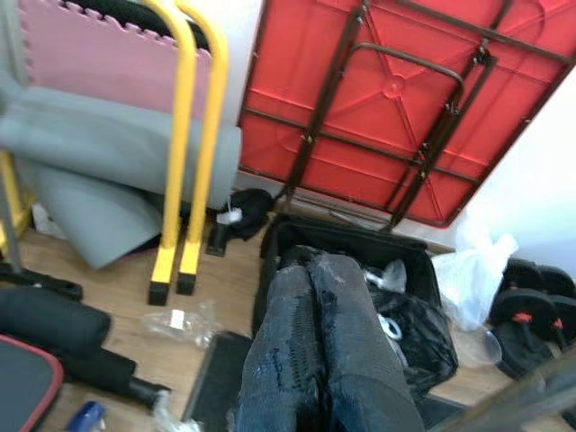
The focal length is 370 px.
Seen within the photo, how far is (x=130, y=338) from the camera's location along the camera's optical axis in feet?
2.855

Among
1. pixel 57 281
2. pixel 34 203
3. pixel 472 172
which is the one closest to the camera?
pixel 57 281

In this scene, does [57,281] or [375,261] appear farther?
[375,261]

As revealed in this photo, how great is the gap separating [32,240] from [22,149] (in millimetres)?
319

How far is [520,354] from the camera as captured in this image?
1.111 metres

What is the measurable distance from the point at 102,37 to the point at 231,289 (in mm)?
766

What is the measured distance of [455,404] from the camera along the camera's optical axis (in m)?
0.974

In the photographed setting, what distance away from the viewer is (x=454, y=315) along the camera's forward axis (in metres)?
1.208

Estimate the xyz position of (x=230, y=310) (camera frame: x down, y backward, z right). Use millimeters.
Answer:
(265, -1012, -178)

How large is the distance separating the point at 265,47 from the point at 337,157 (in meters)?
0.391

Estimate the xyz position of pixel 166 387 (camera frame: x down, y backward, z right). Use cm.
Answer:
(37.3, -78.1, -27.8)

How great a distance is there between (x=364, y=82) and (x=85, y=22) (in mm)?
747

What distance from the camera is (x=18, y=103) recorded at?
819mm

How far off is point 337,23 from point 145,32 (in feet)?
1.624

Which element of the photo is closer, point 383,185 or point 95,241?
point 95,241

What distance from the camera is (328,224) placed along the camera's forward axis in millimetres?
951

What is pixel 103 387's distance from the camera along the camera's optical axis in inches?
29.56

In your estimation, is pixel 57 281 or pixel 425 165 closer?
pixel 57 281

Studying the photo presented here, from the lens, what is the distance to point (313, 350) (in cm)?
6.6

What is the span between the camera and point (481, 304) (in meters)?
1.175

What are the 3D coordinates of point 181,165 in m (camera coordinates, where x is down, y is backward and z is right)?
(-0.124, -0.889, -0.279)

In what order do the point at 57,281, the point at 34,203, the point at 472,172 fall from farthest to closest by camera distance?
the point at 472,172, the point at 34,203, the point at 57,281

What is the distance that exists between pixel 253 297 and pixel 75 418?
500mm
